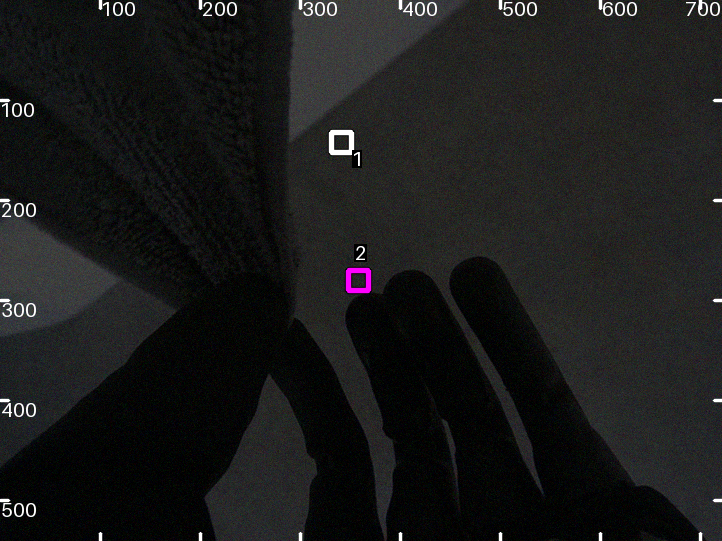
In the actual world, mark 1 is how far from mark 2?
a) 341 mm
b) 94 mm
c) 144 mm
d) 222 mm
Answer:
d)
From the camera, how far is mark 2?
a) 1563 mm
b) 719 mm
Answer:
b)
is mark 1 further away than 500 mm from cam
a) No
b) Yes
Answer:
b)
